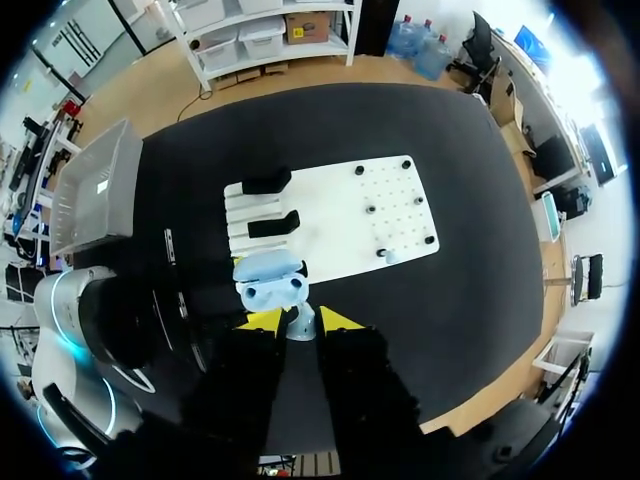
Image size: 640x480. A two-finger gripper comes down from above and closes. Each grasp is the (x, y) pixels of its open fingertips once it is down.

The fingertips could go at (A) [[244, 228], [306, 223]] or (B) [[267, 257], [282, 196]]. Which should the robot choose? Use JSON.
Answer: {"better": "A", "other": "blocked"}

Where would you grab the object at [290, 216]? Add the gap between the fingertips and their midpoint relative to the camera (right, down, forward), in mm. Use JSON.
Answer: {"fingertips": [[245, 234], [305, 220]], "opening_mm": 81, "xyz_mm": [-42, -7, 271]}

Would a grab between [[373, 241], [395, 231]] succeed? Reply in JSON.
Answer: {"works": false, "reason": "misses"}

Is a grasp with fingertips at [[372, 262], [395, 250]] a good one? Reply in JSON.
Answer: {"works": true}

